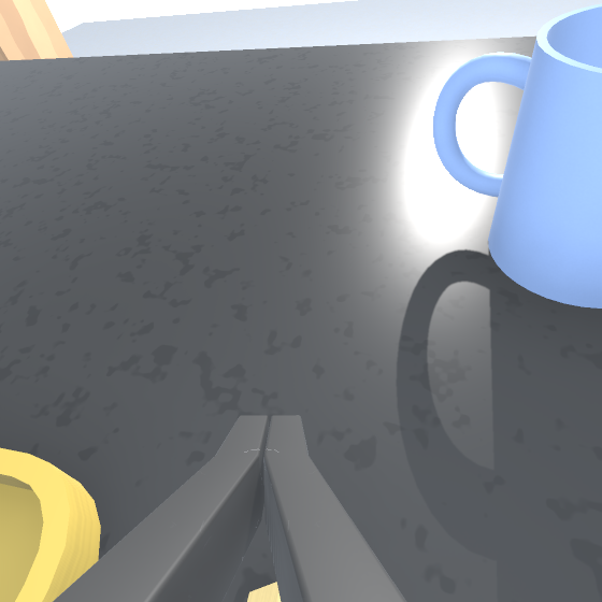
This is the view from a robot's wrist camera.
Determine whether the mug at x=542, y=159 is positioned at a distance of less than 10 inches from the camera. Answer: yes
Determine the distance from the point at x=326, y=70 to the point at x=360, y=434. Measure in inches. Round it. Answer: Roughly 14 inches in a straight line.
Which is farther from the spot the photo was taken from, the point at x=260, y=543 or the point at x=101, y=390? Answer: The point at x=101, y=390 is further.
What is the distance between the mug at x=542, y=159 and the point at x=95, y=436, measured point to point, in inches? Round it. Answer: Around 7 inches, point to point.
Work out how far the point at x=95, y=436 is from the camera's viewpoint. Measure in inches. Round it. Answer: Around 6 inches.
